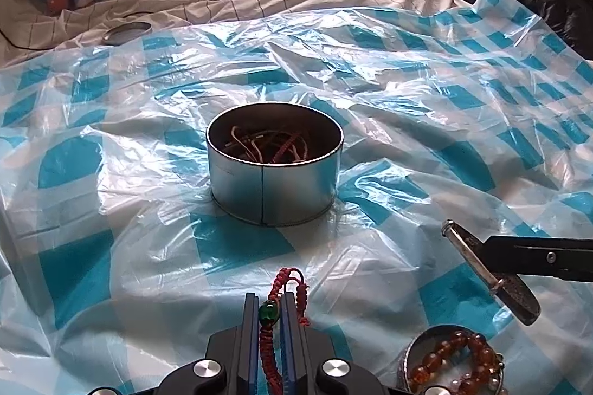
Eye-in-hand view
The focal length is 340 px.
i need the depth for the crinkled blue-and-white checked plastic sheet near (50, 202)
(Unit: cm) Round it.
21 centimeters or so.
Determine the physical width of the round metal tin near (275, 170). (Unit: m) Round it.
0.09 meters or so.
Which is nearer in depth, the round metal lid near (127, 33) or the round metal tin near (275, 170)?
That's the round metal tin.
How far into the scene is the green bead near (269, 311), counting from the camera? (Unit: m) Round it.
Depth: 0.12 meters.
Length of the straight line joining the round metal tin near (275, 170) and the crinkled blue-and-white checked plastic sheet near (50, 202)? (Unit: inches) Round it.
Best guess: 6 inches.
